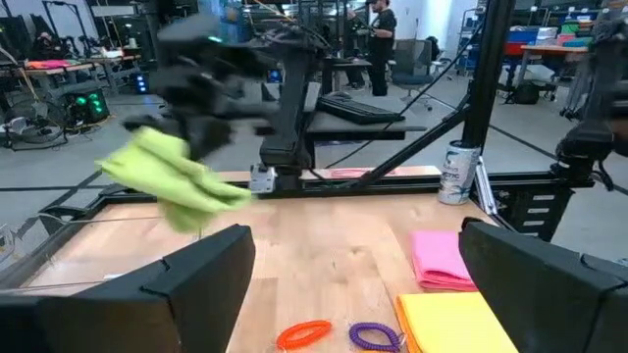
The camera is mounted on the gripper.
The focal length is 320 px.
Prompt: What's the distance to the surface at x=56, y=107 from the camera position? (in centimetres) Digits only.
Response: 337

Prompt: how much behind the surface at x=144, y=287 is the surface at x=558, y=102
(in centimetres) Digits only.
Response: 371

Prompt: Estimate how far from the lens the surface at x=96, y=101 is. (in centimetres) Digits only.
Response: 358

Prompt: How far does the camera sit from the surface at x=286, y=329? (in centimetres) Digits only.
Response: 39

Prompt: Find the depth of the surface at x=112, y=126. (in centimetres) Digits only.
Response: 363

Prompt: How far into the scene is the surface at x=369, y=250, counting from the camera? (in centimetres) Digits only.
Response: 53

